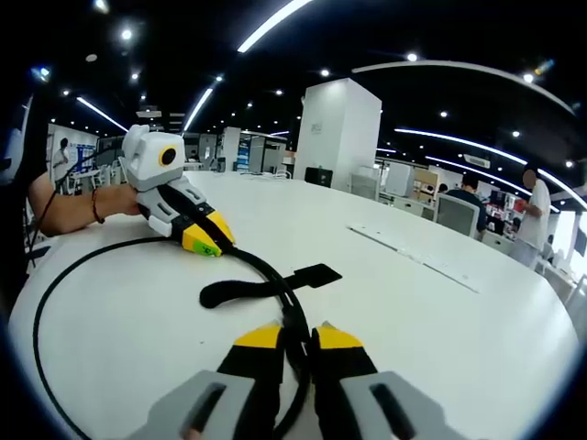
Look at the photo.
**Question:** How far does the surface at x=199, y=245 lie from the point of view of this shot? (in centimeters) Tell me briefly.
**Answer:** Along the camera's viewing axis, the surface at x=199, y=245 is 19 centimeters out.

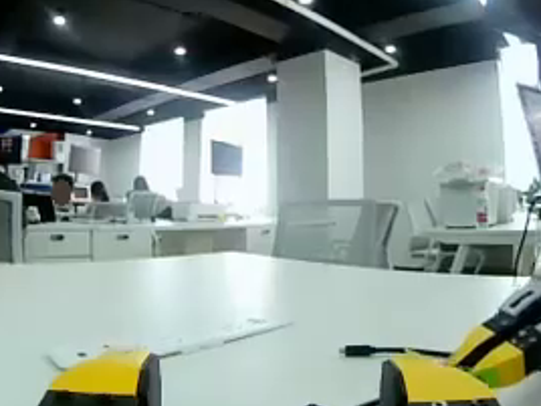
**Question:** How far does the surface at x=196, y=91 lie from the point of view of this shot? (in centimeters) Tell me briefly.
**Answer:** Along the camera's viewing axis, the surface at x=196, y=91 is 554 centimeters out.

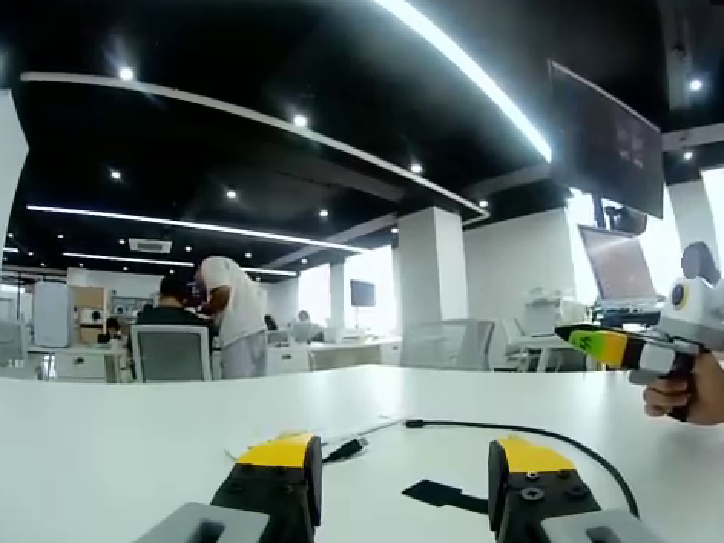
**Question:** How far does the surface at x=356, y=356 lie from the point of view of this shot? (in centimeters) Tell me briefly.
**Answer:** Along the camera's viewing axis, the surface at x=356, y=356 is 292 centimeters out.

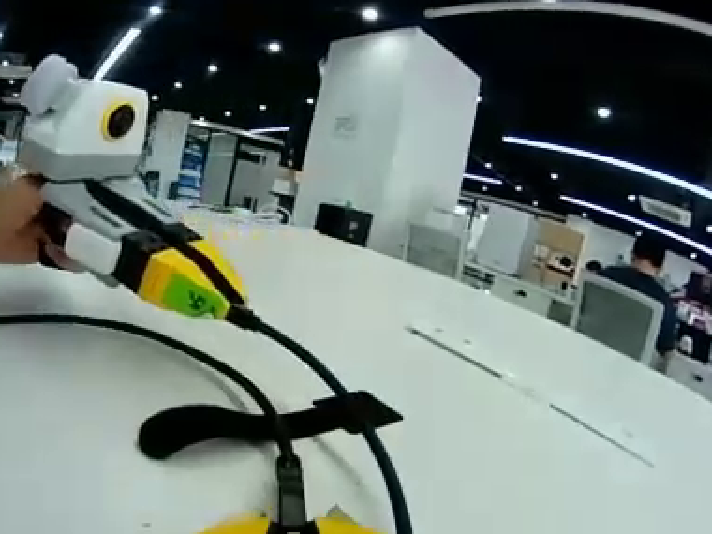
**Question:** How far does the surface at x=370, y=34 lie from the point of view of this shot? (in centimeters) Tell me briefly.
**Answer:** Along the camera's viewing axis, the surface at x=370, y=34 is 300 centimeters out.

